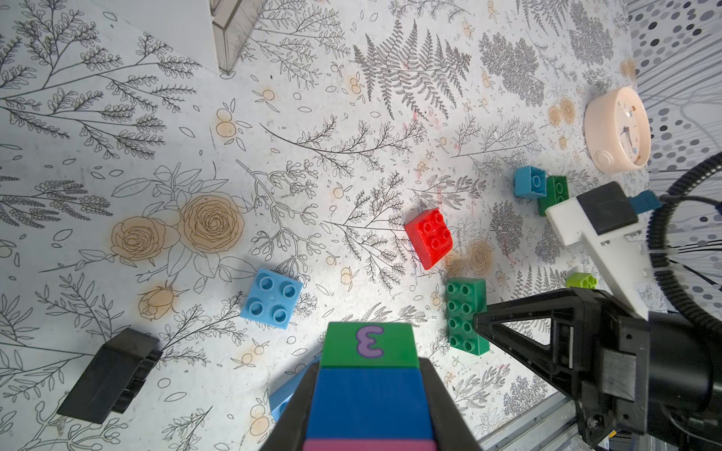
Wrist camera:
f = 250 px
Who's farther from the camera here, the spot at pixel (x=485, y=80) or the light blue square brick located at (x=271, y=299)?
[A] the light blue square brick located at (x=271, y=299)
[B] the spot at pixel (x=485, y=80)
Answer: B
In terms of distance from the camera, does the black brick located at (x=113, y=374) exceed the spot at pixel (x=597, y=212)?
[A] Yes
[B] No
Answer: B
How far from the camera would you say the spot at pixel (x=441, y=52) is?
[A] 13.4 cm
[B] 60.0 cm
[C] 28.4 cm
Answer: C
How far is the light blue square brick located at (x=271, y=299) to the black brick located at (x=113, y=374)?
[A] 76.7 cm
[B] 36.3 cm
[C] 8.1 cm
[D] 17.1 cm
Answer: C
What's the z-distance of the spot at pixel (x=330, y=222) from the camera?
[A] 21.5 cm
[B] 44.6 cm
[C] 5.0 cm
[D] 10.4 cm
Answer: A
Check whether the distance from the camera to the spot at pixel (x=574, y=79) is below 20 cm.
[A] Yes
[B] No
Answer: B
